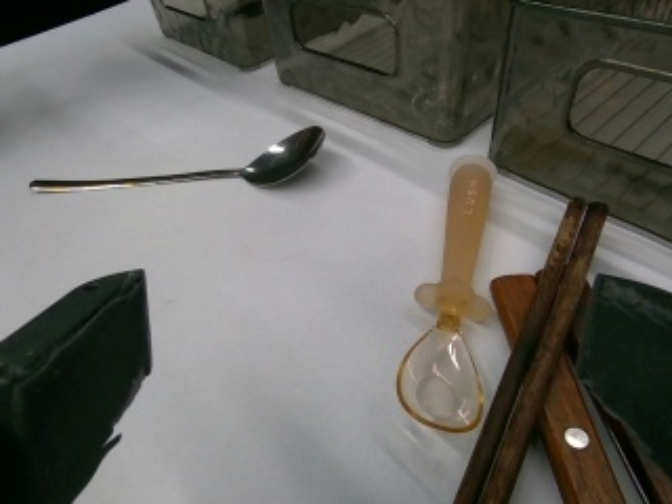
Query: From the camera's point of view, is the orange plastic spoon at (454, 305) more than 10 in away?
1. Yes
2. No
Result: 2. No
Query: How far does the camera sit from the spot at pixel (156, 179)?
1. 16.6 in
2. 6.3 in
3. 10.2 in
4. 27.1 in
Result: 3. 10.2 in
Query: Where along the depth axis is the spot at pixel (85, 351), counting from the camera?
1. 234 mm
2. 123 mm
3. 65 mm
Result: 3. 65 mm
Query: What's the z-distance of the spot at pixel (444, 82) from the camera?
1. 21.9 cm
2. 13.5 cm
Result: 1. 21.9 cm
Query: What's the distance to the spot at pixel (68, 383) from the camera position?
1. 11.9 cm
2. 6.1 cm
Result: 2. 6.1 cm
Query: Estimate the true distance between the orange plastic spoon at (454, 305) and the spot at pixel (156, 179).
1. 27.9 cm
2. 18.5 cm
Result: 2. 18.5 cm
